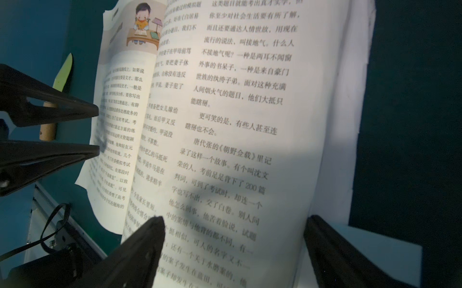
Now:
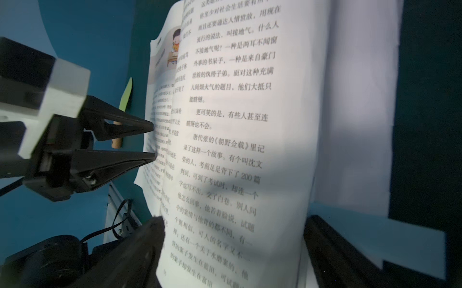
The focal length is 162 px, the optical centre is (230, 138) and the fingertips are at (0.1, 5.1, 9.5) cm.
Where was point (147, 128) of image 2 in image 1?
[90, 112]
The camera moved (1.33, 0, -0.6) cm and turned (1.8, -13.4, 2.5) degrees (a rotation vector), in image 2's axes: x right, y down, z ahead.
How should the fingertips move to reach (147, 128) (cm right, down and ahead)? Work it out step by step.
Match in image 1: (90, 112)
Lens distortion: small
With the camera's turn undone = (90, 112) rotated by (-1.8, 13.4, -2.5) degrees = (146, 125)
Parallax in y = 125 - 128 = -3 px, too small to triangulate
Estimated depth: about 22.7 cm
Right of the camera = (x - centre x) * depth / focal length = (147 - 230) * 22.7 / 162 = -11.6 cm
Down from the camera = (y - centre y) * depth / focal length = (128 - 138) * 22.7 / 162 = -1.4 cm
Offset = (right, down, depth) - fingertips = (-11.6, -1.4, 22.7) - (0.1, 5.1, 9.5) = (-11.7, -6.5, 13.2) cm
Between the fingers? no
